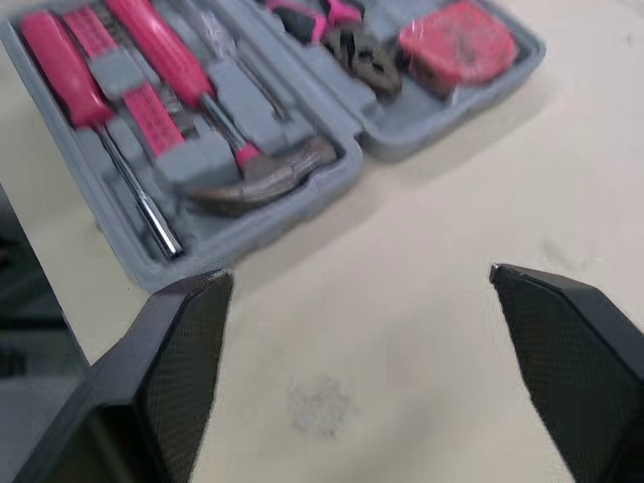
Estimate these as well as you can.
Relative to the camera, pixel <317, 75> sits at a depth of 21.6 cm.
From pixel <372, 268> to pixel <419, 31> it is 14.1 cm.
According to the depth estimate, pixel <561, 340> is 7.3 cm from the camera.
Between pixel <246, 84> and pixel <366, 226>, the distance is 10.3 cm.
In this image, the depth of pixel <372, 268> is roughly 18.7 cm.
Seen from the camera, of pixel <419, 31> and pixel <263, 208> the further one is pixel <419, 31>.
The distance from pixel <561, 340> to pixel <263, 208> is 13.8 cm.
